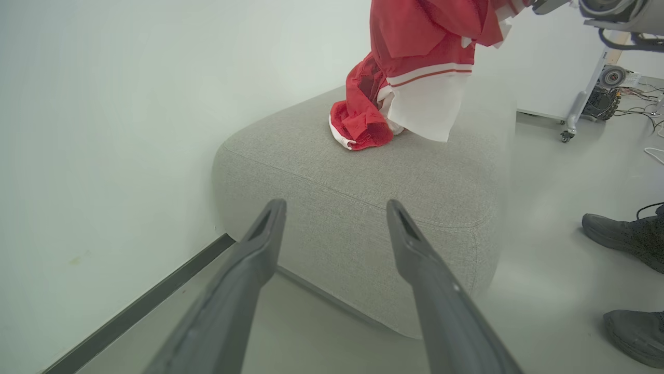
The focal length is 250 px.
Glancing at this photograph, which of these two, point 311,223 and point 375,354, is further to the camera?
point 375,354

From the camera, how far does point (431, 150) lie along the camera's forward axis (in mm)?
450

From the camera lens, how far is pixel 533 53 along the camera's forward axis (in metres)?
1.313

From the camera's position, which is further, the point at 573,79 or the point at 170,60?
the point at 573,79

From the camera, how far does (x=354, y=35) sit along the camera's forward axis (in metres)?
0.929

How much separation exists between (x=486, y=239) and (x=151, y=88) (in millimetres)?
605

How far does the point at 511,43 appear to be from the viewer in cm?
132.5

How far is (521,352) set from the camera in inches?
19.72

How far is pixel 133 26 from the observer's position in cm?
37.6

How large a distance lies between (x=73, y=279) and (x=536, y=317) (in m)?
0.962

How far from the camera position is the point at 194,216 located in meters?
0.611

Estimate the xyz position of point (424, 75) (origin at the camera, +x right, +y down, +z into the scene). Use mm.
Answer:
(125, -172, 349)

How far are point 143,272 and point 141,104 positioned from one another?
362 mm

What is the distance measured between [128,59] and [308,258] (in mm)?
455

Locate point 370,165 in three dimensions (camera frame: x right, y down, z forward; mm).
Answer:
(58, -53, 417)

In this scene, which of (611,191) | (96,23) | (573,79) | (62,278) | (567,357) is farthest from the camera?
(573,79)

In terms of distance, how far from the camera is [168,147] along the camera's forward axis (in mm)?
497
